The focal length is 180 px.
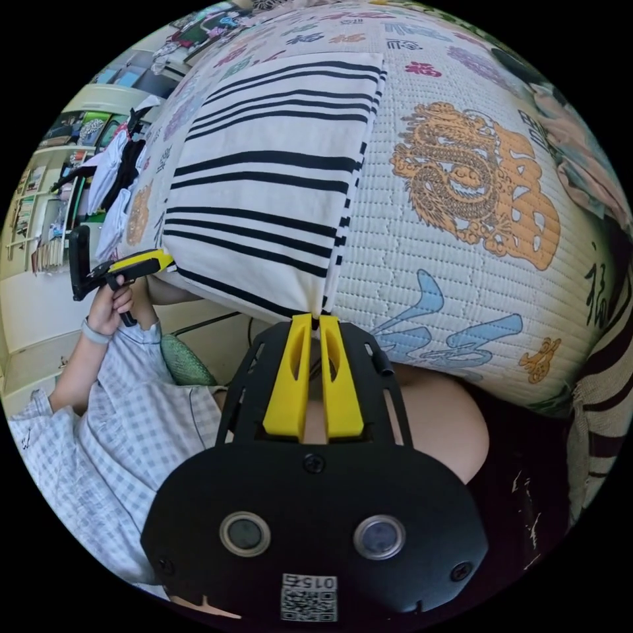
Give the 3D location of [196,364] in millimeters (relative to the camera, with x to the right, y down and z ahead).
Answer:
(-239, 84, 313)

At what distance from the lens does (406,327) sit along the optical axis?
163mm

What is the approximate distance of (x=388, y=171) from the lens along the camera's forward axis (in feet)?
0.430

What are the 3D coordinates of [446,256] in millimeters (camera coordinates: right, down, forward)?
(111, -56, 130)

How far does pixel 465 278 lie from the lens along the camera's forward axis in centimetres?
12.7

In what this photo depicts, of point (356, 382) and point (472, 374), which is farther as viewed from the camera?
point (472, 374)

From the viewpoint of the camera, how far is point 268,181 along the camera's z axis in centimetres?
15.2

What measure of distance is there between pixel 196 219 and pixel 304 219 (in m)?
0.165

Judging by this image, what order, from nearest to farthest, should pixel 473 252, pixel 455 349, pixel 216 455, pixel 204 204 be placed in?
1. pixel 216 455
2. pixel 473 252
3. pixel 455 349
4. pixel 204 204

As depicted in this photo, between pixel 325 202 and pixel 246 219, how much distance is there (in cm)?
8.7

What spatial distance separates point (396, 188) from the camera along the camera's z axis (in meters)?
0.133

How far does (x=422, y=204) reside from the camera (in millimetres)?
128

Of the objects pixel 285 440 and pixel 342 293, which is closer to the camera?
pixel 285 440

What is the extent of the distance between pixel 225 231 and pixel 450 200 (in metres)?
0.236

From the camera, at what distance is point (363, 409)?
6.4 centimetres

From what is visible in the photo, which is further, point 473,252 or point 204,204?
point 204,204

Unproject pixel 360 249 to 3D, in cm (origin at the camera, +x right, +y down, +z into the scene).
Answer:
(3.9, -6.6, 15.7)

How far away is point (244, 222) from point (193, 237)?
101mm

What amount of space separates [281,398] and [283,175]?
0.630ft

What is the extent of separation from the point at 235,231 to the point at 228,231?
0.011 m

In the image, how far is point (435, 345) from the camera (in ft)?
0.517

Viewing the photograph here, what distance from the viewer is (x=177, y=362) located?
0.316m

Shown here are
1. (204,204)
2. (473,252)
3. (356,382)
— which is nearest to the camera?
(356,382)
